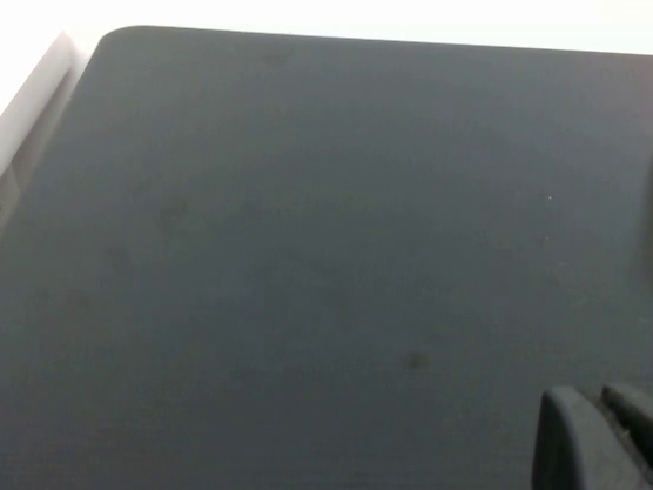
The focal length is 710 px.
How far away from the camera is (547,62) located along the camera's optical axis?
56.2 centimetres

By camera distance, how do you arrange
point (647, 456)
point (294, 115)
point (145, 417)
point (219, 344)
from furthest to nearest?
1. point (294, 115)
2. point (219, 344)
3. point (145, 417)
4. point (647, 456)

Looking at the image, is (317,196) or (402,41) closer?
(317,196)

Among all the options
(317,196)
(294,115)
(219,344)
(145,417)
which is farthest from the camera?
(294,115)

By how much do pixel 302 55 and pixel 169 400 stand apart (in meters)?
0.333

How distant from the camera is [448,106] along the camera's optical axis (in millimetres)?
501

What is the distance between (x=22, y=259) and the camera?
1.168 ft

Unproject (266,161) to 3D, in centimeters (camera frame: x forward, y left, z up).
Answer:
(43.5, 3.7, 5.1)

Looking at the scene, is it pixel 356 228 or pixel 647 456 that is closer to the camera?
pixel 647 456

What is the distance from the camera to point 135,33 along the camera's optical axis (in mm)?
563

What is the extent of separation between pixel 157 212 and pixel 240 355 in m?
0.115

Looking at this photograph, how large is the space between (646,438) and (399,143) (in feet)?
1.235

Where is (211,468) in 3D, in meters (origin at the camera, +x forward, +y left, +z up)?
(0.273, 0.044, -0.086)

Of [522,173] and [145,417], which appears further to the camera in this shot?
[522,173]

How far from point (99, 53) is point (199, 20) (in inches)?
3.65

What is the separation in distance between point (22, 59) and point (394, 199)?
0.988ft

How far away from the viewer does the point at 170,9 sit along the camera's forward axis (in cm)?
58.1

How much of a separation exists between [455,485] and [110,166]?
0.886ft

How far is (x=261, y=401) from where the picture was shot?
0.298 metres

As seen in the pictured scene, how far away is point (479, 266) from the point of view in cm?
37.2

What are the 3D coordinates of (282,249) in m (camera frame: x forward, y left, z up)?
(0.373, 0.023, -0.002)

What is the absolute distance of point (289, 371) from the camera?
311 mm

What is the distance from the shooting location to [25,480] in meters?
0.265
